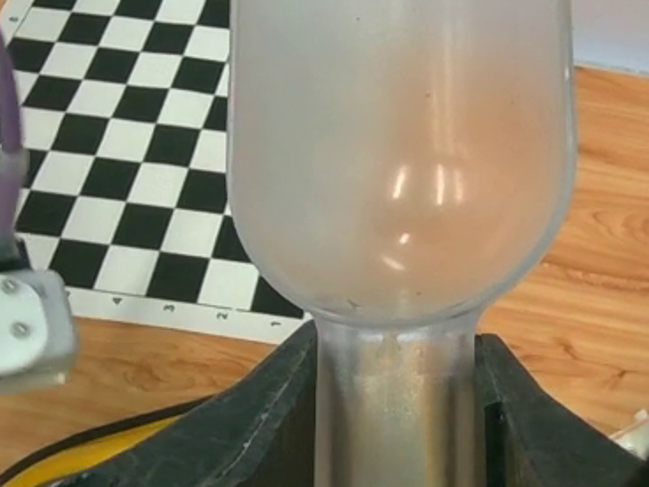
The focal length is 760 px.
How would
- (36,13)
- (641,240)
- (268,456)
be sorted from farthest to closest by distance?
(36,13) > (641,240) > (268,456)

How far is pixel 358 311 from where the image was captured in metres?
0.121

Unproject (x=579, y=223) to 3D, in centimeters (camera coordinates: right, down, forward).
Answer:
(19.1, -1.5, 54.7)

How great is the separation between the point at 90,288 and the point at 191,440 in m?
0.482

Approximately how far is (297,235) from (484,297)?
0.032m

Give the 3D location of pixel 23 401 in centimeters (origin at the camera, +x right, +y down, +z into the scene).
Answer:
(-18.9, 10.1, 51.3)

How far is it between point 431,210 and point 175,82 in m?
0.560

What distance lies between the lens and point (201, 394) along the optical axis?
0.504 metres

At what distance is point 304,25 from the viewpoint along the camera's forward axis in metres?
0.123

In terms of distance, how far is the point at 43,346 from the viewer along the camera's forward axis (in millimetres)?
306

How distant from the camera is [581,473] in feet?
0.242

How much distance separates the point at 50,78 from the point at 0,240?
373 millimetres

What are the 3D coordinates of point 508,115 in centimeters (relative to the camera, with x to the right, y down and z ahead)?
(3.0, -2.1, 11.9)

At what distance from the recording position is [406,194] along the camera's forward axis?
0.387 ft

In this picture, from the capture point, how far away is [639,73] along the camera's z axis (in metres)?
0.619

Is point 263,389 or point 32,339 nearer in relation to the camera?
point 263,389

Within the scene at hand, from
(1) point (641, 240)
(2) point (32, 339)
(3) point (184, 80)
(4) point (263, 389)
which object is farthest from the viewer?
(3) point (184, 80)

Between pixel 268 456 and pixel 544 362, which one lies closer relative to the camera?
pixel 268 456

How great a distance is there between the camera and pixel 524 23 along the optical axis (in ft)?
0.395

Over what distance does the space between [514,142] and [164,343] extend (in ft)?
1.432

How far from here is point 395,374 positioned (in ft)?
0.396

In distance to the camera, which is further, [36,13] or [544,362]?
[36,13]

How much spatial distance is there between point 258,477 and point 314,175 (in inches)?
2.18
